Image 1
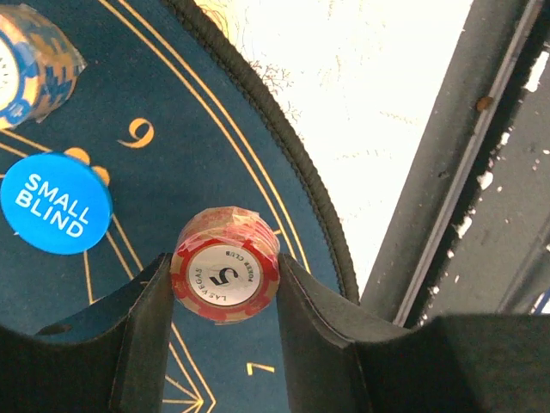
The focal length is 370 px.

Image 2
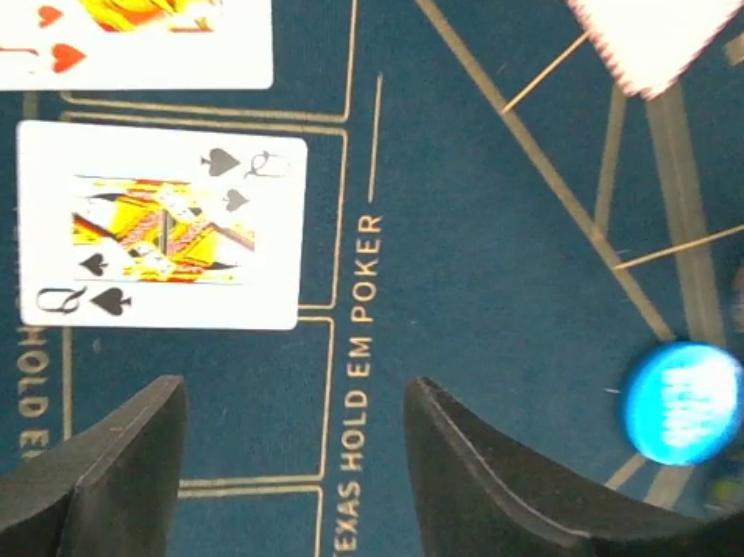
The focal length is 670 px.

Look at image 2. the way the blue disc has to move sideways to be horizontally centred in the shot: left.
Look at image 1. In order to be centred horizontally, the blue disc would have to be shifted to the right.
